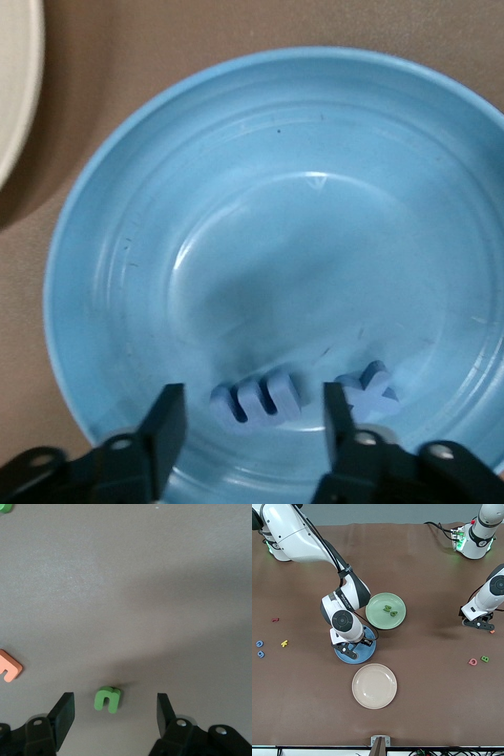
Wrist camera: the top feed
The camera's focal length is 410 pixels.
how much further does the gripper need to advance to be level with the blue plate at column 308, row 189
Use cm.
about 0.5 cm
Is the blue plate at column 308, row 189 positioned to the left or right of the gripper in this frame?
right
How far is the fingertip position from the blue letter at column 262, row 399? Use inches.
about 0.5 in
